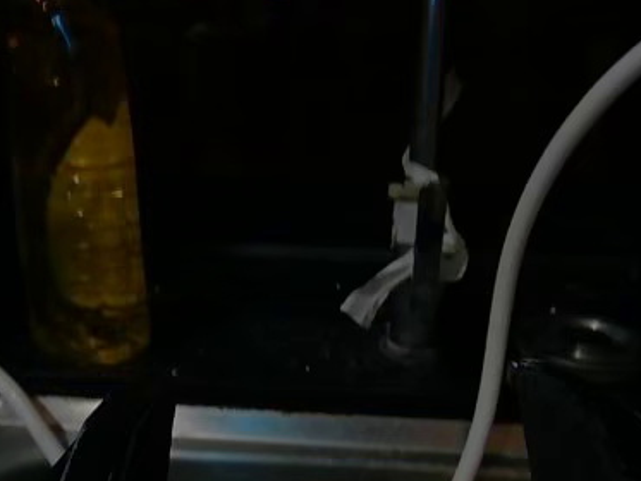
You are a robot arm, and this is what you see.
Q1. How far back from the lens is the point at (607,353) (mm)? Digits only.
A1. 419

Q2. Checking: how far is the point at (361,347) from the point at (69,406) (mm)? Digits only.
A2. 182

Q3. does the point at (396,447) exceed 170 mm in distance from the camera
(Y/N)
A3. Y

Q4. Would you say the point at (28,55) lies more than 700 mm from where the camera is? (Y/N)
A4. N

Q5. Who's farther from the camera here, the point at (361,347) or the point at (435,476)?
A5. point at (361,347)

